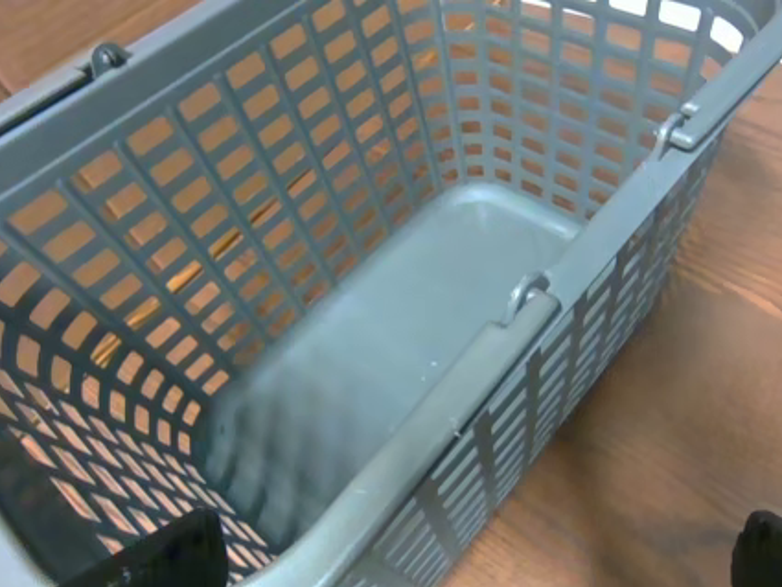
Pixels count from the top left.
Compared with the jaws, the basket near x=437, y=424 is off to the left.
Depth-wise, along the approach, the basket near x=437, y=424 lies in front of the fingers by 3.2 in.
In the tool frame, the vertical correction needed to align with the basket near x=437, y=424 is 1.3 in down.
